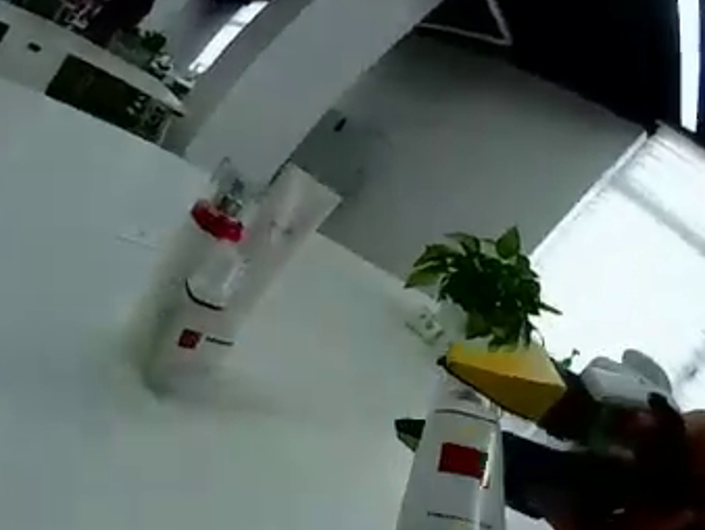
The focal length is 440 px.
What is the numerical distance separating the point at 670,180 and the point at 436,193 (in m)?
1.538

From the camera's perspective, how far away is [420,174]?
307.7cm

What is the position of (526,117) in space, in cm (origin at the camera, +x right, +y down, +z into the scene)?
(113.8, -108.6, 281.0)

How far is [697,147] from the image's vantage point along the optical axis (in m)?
2.133

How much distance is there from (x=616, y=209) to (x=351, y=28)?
199.1 cm

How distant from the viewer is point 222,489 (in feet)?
0.837

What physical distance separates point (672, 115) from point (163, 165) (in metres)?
2.904

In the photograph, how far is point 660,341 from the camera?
193.9cm

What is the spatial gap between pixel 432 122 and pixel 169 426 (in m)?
3.209

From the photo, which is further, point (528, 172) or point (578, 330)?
point (528, 172)

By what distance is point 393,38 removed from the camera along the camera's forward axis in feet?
9.034

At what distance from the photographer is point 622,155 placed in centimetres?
237.8

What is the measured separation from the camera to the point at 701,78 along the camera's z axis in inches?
61.60

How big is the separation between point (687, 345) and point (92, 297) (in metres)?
2.527

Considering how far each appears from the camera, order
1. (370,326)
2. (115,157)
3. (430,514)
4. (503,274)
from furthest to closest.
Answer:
(503,274) → (370,326) → (115,157) → (430,514)

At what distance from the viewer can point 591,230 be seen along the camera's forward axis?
7.718 feet

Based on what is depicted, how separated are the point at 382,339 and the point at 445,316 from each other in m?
0.295

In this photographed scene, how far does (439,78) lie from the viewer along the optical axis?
3.313 m

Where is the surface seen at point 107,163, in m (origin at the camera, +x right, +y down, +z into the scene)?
(-0.418, -0.196, 0.661)

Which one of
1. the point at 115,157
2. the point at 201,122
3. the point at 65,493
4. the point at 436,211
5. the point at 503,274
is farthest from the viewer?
the point at 436,211

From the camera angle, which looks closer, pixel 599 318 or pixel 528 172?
pixel 599 318

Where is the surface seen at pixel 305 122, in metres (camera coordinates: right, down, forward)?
(-0.337, -0.970, 2.863)

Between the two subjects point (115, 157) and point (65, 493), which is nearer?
point (65, 493)
